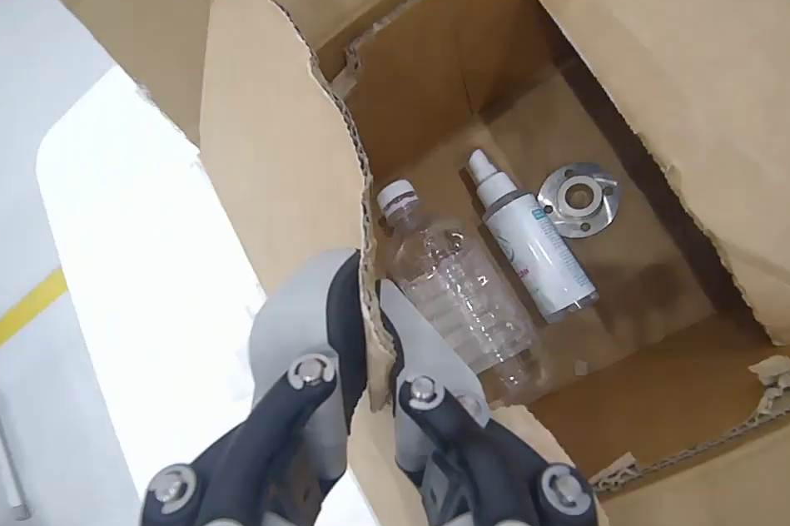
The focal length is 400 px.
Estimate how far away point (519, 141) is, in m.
0.32
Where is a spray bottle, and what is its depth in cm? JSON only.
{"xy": [533, 246], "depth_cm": 27.6}
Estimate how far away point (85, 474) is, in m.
1.33
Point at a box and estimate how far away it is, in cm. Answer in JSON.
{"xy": [694, 51], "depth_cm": 16.5}
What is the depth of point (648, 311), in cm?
28.2
